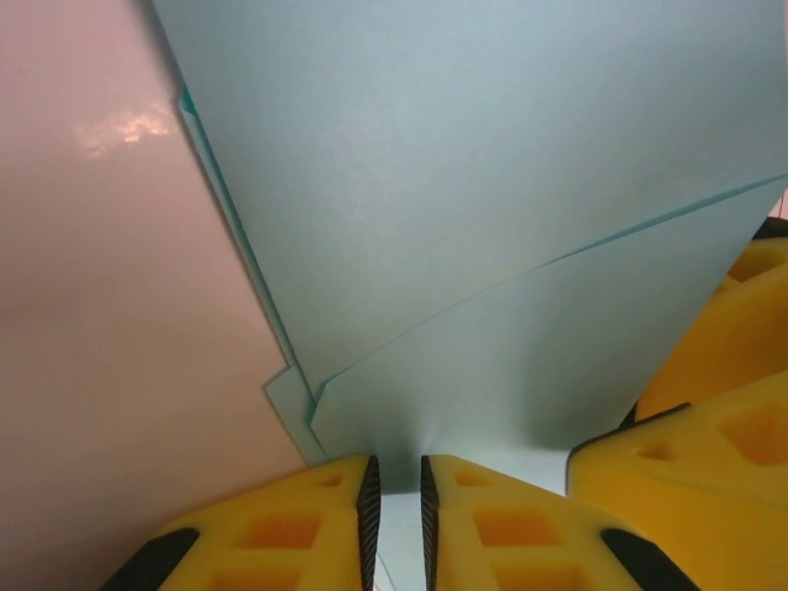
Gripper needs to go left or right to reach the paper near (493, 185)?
right

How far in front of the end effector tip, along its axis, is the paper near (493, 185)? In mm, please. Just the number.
10

